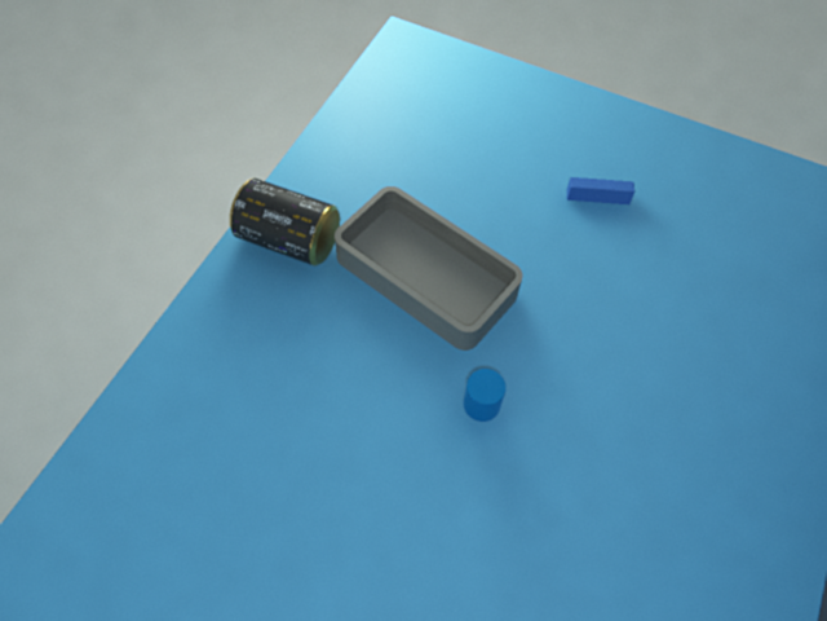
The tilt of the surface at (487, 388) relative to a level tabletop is 0°.
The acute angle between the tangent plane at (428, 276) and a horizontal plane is 0°.
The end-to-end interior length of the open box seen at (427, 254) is 8 inches.
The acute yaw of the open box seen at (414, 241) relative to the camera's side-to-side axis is 39°.
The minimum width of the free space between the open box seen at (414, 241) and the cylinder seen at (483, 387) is 2 inches.
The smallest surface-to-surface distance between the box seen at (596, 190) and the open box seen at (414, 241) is 6 inches.
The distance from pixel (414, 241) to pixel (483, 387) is 9 inches.
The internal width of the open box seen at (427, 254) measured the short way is 4 inches.
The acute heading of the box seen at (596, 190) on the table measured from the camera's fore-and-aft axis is 88°.
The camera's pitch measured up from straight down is 31°.
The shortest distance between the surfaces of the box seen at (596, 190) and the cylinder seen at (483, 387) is 11 inches.
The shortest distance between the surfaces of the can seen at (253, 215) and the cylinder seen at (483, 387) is 9 inches.
